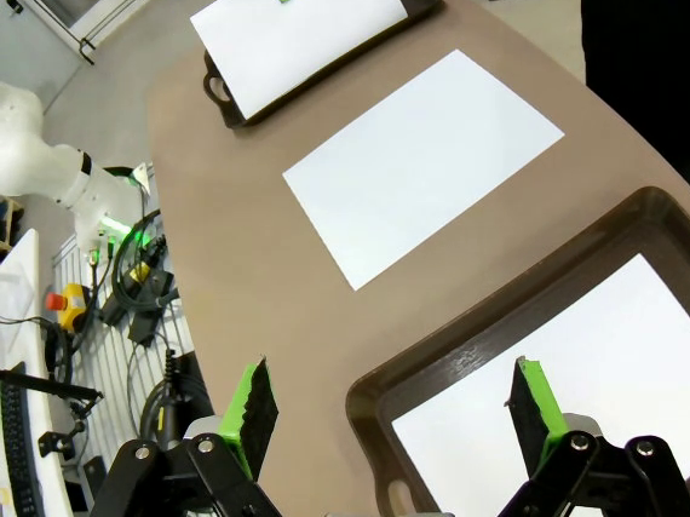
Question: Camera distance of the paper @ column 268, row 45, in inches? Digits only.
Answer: 24.4

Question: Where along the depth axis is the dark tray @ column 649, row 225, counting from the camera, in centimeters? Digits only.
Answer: 39.6

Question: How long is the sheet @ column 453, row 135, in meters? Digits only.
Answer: 0.300

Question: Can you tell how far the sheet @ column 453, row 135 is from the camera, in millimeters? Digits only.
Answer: 520

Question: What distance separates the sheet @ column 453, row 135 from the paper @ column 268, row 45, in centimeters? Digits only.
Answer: 33.6

